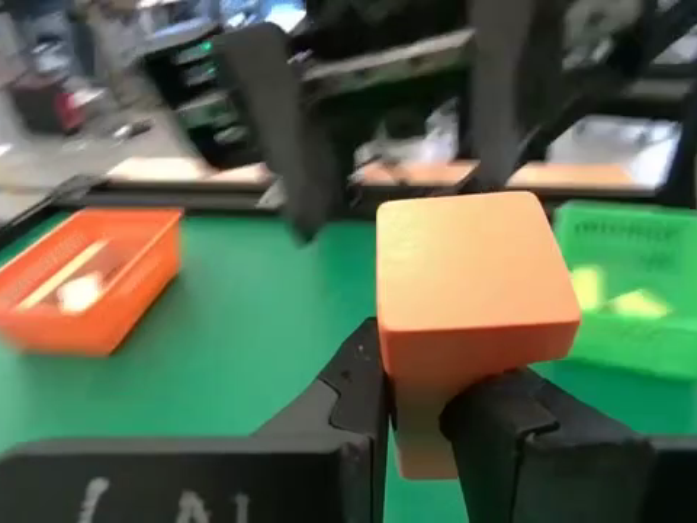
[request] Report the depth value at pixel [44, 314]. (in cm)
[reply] roughly 34.2 centimeters
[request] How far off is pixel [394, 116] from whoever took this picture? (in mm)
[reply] roughly 188 millimeters
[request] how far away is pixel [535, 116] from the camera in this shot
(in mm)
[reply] roughly 169 millimeters
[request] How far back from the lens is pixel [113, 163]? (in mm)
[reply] roughly 3112 millimeters
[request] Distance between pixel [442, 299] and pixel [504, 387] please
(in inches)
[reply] roughly 0.6 inches
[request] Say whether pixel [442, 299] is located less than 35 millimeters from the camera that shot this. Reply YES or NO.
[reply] NO
